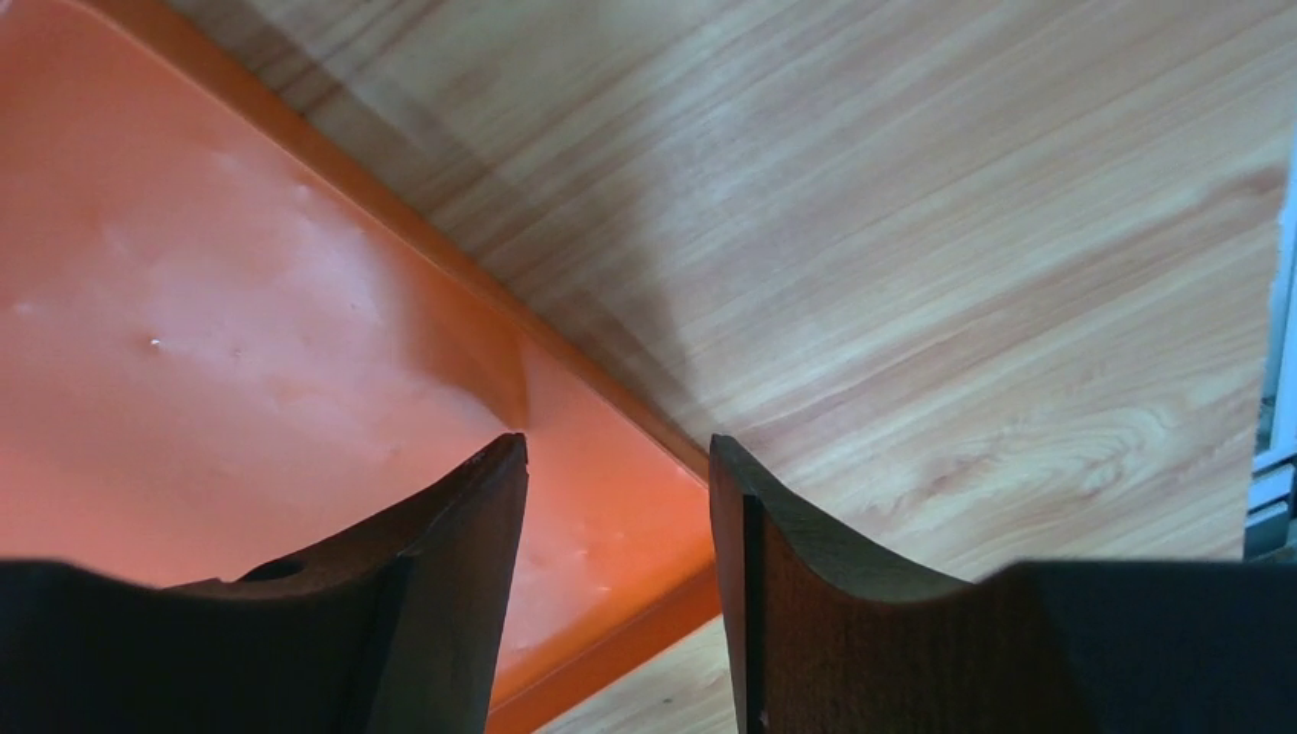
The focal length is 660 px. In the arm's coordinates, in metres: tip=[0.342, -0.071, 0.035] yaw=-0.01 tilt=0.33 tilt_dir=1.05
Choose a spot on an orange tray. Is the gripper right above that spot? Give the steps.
Orange tray: at (268, 355)
Where the gripper would land: (608, 413)
Offset right in the picture ≈ -0.071 m
Offset up in the picture ≈ 0.024 m
Picture right, in the arm's axes = (cos(yaw), sin(yaw)) = (cos(-0.01), sin(-0.01)) = (1.000, -0.010)
Picture up, in the arm's axes = (-sin(yaw), cos(yaw)) = (0.010, 1.000)
Move = offset right × picture right + offset up × picture up = -0.071 × (1.000, -0.010) + 0.024 × (0.010, 1.000) = (-0.071, 0.025) m
Goal = tip + move = (0.342, -0.071) + (-0.071, 0.025) = (0.271, -0.046) m
Length of the move = √((-0.071)² + 0.025²) = 0.075 m
Lined up (within 0.02 m)? 0.075 ≥ 0.02, so no
